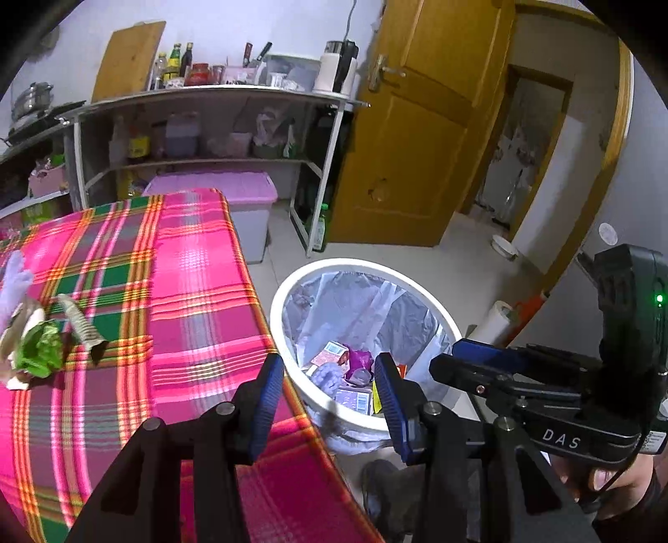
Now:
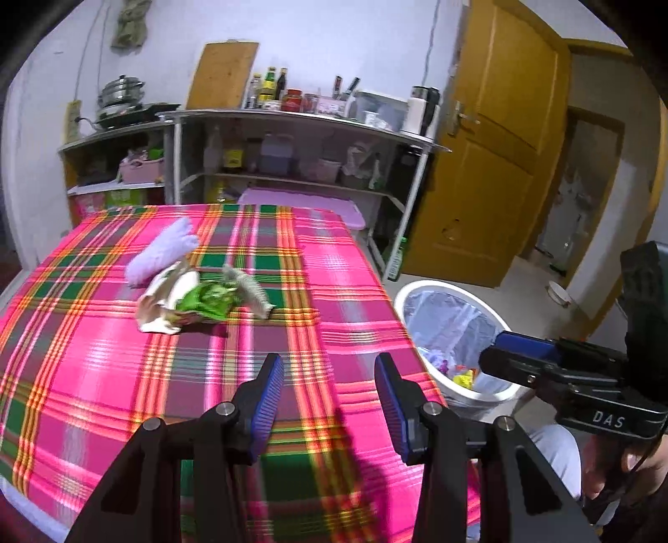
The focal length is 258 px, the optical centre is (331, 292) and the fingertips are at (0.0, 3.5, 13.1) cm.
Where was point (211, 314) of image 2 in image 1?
[34, 369]
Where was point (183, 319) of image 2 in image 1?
[24, 375]
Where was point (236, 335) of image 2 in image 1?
[72, 384]
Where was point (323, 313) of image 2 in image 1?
[158, 340]
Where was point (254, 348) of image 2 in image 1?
[85, 401]
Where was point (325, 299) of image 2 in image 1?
[166, 318]
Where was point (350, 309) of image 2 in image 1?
[197, 327]
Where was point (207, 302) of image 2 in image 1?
[40, 351]
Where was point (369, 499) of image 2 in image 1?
out of view
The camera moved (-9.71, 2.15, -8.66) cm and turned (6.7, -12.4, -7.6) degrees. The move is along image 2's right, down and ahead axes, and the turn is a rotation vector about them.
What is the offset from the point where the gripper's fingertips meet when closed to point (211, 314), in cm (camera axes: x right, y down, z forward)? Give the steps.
Same point in image 1: (34, 369)
Lens distortion: too large to triangulate
Estimated depth ≈ 20.9 cm
Right of the camera ≈ -10.6 cm
Down from the camera ≈ 1.9 cm
Offset = (right, down, depth) − fingertips = (-10.6, 1.9, 20.9) − (0.0, 3.5, 13.1) = (-10.6, -1.6, 7.8) cm
Is that point where the fingertips would close? no
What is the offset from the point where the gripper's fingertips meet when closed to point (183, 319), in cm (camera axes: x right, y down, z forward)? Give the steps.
Same point in image 1: (24, 375)
Lens distortion: too large to triangulate
Estimated depth ≈ 21.0 cm
Right of the camera ≈ -13.8 cm
Down from the camera ≈ 2.5 cm
Offset = (right, down, depth) − fingertips = (-13.8, 2.5, 21.0) − (0.0, 3.5, 13.1) = (-13.8, -1.0, 7.9) cm
Is that point where the fingertips would close? no
